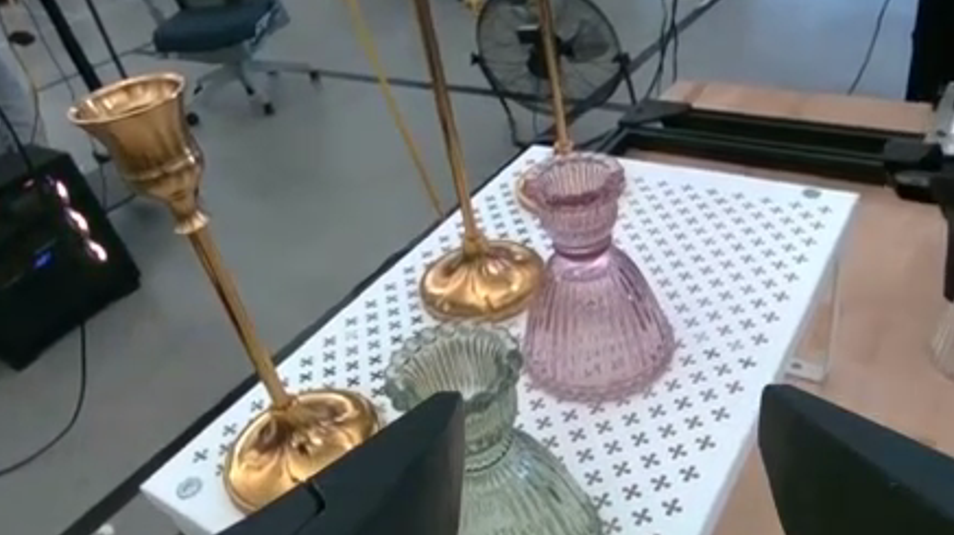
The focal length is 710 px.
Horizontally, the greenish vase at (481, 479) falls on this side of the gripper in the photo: left
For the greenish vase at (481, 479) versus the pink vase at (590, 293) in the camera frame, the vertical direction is down.
